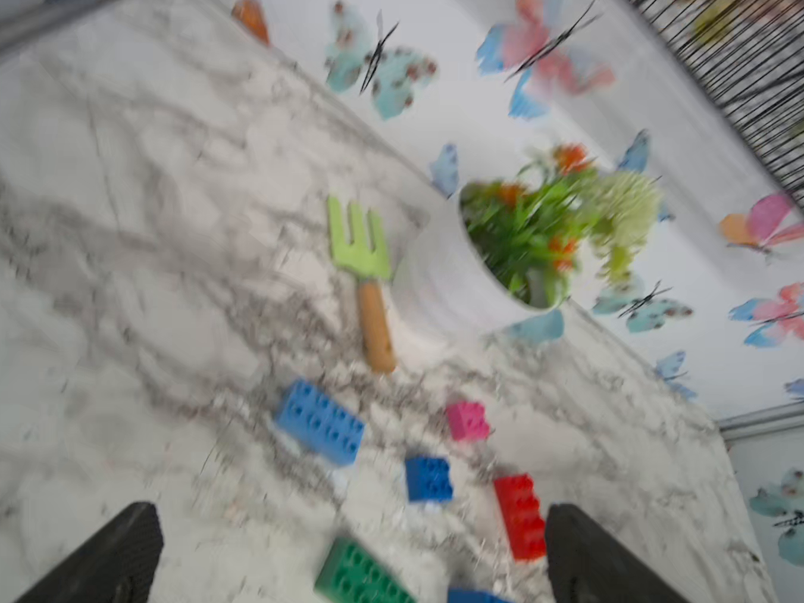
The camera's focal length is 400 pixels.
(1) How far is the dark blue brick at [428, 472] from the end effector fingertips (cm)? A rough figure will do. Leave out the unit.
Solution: 25
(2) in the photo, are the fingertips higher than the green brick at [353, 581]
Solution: yes
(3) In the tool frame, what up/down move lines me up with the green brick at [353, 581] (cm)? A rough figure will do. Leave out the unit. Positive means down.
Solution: 18
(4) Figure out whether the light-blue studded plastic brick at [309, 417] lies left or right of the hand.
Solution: left
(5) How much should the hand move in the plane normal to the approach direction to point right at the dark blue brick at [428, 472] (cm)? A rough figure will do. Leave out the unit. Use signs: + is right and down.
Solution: 6, 18
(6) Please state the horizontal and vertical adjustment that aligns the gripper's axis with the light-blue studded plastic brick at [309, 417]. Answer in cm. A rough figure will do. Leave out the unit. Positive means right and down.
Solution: -3, 12
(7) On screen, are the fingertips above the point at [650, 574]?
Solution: yes
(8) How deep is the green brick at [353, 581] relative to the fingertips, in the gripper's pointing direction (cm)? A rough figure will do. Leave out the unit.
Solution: 9
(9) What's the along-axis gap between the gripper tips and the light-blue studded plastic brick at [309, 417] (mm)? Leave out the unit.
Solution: 158
